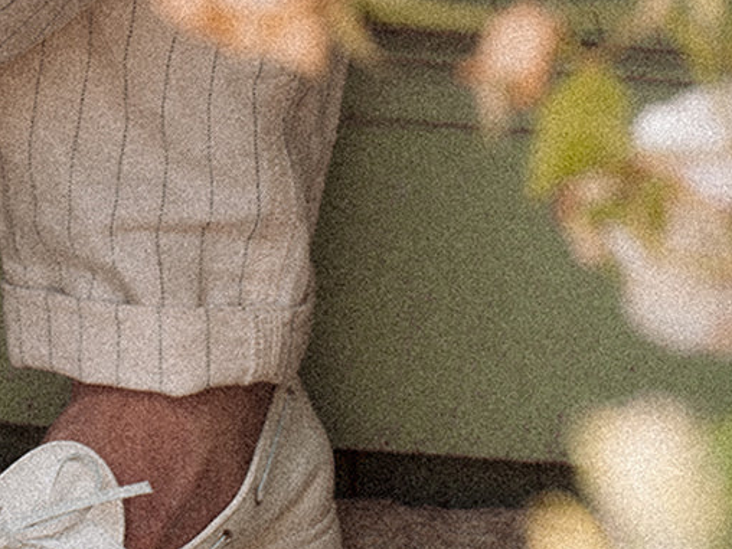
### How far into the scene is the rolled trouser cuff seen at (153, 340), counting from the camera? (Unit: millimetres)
Approximately 1083 millimetres

